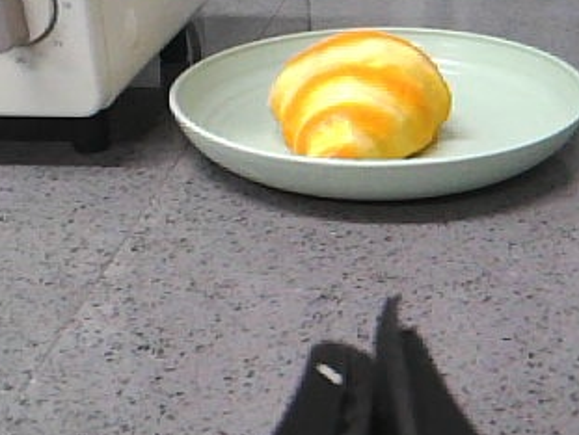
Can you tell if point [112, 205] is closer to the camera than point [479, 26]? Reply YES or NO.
YES
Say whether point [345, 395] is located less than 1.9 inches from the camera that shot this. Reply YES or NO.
NO
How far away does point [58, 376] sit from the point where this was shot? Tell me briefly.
Roughly 11 inches.
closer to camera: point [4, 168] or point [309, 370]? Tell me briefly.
Looks like point [309, 370].
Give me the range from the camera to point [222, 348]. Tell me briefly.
About 12 inches from the camera.
